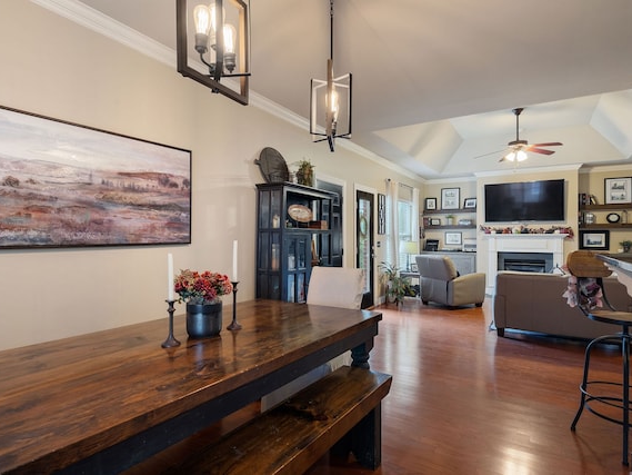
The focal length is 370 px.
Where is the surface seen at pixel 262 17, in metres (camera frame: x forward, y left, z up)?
(2.48, 0.36, 1.49)

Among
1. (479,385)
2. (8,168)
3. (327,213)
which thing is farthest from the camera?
(327,213)

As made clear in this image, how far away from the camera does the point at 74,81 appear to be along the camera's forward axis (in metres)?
2.27

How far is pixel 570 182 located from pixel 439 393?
21.8 ft

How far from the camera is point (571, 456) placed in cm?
214

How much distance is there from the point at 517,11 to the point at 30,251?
3340 millimetres

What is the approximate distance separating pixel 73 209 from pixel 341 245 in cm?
368

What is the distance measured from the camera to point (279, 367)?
1447 mm

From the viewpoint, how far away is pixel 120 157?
8.17 feet

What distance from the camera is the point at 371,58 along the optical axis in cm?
303

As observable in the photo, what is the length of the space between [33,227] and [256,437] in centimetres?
173

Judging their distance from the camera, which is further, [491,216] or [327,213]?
[491,216]

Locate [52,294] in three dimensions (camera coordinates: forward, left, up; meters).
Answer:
(2.19, 1.59, -0.34)

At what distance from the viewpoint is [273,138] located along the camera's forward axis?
404 cm

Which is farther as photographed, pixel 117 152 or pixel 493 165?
pixel 493 165

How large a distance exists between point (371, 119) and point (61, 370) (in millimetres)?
3994

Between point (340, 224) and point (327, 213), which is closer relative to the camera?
point (327, 213)

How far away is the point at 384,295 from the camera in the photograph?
7087 millimetres

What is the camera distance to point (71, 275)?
2.27 metres

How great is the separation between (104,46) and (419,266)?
19.1 feet

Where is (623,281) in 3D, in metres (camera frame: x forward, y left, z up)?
(2.14, -1.76, -0.25)

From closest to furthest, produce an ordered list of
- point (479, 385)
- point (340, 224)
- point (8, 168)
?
point (8, 168) → point (479, 385) → point (340, 224)

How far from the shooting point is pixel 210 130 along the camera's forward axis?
10.6 feet
